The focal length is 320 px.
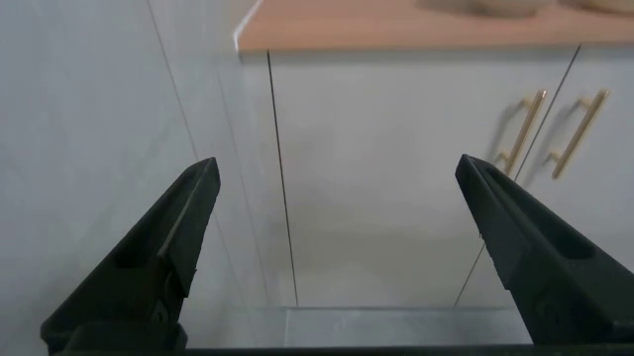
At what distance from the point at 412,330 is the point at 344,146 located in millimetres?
637

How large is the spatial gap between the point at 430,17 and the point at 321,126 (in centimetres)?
19.3

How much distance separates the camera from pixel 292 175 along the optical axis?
1.686ft

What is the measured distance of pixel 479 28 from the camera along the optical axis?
1.202 ft

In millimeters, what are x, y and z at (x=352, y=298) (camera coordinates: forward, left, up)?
(781, -91, -282)

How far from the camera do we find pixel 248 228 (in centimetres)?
44.4

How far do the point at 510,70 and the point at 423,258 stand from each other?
16.09 inches

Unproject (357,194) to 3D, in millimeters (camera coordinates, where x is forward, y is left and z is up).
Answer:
(548, -72, -20)

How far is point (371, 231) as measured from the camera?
0.62 m

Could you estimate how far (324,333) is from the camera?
2.850ft

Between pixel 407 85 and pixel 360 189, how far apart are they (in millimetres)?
191

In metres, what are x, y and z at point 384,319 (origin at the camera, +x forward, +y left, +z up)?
(0.890, -0.195, -0.382)

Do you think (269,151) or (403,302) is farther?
(403,302)

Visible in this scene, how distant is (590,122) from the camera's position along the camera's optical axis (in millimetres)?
441

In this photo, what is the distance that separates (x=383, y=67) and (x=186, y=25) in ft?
0.80

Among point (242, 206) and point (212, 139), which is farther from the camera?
point (242, 206)

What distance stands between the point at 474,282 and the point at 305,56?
0.64m

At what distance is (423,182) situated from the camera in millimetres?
535

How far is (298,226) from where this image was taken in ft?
1.97

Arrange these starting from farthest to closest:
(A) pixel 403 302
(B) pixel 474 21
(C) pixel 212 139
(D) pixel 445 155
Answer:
1. (A) pixel 403 302
2. (D) pixel 445 155
3. (B) pixel 474 21
4. (C) pixel 212 139

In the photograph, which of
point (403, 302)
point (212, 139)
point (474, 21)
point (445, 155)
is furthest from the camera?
point (403, 302)

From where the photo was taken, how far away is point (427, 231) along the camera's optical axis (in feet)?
2.03

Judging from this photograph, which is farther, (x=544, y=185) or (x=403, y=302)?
(x=403, y=302)
